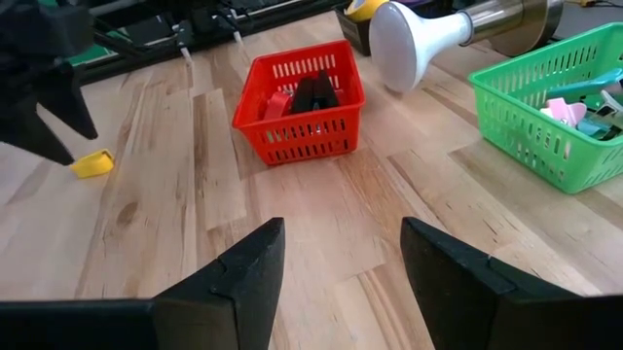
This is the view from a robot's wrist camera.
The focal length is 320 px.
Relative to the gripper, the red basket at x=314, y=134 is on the left.
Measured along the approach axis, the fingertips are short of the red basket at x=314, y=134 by 182 mm.
